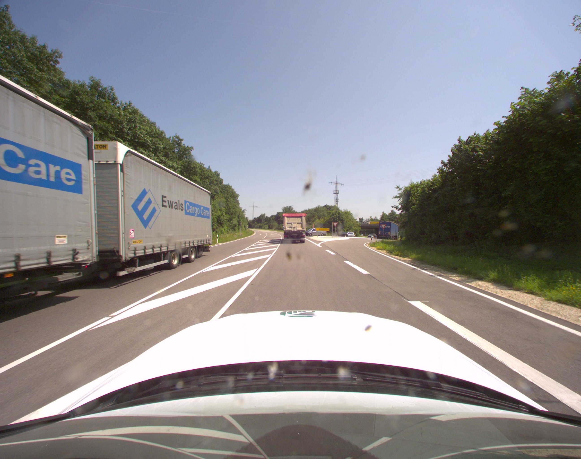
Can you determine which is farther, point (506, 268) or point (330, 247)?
point (330, 247)

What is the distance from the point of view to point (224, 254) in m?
14.0

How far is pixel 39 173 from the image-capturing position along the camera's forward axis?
3.96 metres

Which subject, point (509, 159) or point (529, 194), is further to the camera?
point (509, 159)

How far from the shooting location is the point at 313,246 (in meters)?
20.4

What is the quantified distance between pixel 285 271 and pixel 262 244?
15.0 m

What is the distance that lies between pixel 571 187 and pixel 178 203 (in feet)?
49.0

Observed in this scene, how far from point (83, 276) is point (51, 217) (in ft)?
8.67

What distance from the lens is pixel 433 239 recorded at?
1717 cm

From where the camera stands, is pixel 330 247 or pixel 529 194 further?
pixel 330 247

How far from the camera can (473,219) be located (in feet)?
45.7

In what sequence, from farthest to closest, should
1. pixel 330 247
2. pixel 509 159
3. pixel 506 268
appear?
pixel 330 247, pixel 509 159, pixel 506 268

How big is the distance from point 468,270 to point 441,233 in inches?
410

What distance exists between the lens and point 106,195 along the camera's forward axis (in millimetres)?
5476

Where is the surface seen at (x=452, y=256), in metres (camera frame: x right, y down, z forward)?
(7.97, 1.39, 10.94)

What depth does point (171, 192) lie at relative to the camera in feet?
28.7

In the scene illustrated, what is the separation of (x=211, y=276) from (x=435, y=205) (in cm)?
1836

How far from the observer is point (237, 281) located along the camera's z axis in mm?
6494

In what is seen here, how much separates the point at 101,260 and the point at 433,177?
23.2 meters

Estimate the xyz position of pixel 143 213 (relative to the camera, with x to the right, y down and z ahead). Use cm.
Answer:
(-477, -47, 686)

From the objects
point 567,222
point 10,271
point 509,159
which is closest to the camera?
point 10,271

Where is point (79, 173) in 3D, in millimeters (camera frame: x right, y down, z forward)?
(-4698, -1172, 4736)

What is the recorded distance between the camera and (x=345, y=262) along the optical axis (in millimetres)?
10012
